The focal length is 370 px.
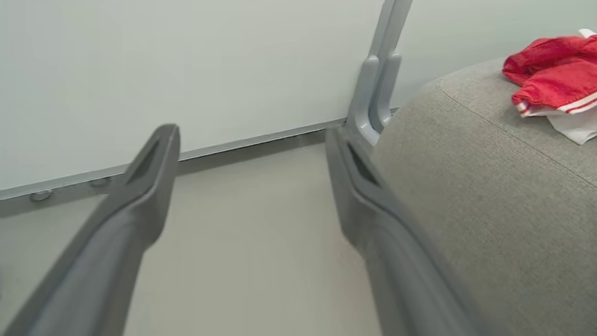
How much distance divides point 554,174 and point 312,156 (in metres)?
0.510

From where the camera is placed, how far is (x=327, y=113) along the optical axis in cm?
82.3

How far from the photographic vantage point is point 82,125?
52.7cm

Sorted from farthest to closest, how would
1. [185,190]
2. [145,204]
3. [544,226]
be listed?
[185,190] > [544,226] > [145,204]

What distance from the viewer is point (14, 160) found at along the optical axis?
1.638ft

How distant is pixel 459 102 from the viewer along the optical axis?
486 millimetres

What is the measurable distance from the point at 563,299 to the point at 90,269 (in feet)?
1.534

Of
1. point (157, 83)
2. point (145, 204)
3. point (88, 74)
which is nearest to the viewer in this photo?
point (145, 204)

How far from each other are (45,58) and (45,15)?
6.2 cm

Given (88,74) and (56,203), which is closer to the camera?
(88,74)

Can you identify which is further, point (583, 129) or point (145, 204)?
point (583, 129)

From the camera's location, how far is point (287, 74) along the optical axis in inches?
27.01

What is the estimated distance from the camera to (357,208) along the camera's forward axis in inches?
3.63

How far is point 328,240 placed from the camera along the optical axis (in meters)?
0.695

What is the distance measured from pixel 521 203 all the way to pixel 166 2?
50.3 centimetres

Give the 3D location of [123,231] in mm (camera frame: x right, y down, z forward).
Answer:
(-34, 13, 70)

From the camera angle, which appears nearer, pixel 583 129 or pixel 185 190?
pixel 583 129

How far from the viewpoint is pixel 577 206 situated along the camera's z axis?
15.49 inches

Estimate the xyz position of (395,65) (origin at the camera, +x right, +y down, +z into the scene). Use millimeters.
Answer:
(215, -230, 824)

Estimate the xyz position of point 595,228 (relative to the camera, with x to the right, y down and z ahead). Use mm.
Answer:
(276, 55, 382)

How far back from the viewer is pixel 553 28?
3.546ft

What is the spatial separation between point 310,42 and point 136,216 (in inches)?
25.37

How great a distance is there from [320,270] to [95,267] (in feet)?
1.985
